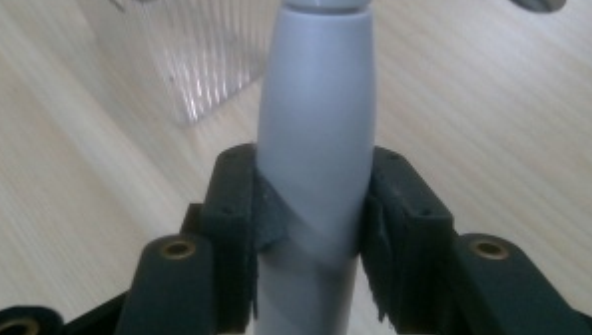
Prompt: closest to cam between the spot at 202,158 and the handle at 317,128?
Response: the handle at 317,128

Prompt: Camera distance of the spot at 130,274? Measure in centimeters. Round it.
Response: 22 centimeters

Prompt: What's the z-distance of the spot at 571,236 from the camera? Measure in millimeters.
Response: 250 millimeters

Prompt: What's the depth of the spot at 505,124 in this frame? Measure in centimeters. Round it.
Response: 28 centimeters

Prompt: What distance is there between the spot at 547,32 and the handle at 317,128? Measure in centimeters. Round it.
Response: 30 centimeters

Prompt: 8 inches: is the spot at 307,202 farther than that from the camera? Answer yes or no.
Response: no

